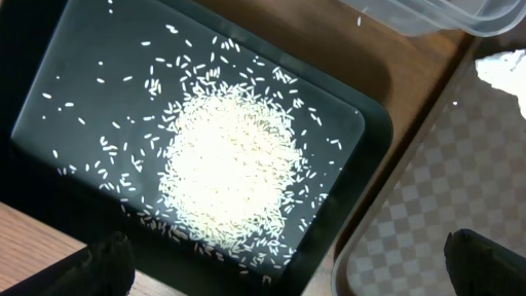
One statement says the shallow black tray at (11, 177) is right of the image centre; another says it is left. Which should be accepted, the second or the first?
the second
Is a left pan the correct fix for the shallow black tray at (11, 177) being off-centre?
yes
